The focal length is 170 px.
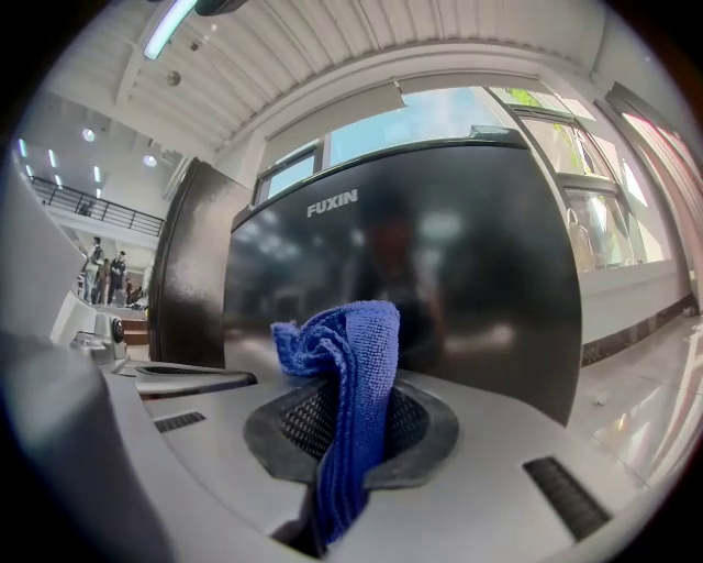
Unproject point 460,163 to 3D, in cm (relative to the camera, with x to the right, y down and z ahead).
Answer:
(8.5, -9.7, 10.3)

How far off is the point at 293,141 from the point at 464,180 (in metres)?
2.127

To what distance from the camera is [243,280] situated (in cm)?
18.7

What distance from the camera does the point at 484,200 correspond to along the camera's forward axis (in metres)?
0.096

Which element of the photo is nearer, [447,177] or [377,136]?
[447,177]

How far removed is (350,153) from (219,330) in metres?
1.586

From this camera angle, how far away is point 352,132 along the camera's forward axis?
1.238 metres

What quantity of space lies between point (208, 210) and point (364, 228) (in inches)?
37.16

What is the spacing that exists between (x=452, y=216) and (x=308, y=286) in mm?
129

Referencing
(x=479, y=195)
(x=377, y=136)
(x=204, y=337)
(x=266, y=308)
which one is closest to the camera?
(x=479, y=195)

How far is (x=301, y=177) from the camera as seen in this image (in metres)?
1.412

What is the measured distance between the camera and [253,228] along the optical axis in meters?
0.189

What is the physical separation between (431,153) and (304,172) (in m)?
1.717

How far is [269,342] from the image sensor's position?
0.158m

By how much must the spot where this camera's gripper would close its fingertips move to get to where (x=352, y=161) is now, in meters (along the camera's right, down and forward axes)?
(0.003, -0.172, 0.033)

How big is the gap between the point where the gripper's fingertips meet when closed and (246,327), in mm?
145

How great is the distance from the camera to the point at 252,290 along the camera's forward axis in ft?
0.583

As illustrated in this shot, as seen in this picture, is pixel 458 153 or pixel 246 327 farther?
pixel 246 327

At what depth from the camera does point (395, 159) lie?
12.3cm

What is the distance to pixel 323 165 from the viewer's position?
4.035 ft

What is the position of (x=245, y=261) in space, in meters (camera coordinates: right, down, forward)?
(-0.142, -0.028, 0.189)

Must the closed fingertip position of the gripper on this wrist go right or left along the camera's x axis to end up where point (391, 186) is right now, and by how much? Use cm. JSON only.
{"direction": "right", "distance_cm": 3.6}

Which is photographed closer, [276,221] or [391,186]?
[391,186]

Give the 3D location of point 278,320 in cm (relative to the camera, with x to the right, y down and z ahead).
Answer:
(-7.7, 3.7, 15.4)

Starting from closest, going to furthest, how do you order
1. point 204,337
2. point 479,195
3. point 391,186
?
1. point 479,195
2. point 391,186
3. point 204,337

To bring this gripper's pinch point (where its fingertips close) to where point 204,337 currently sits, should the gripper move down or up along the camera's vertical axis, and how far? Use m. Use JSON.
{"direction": "down", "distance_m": 0.198}

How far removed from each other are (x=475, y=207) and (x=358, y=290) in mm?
112
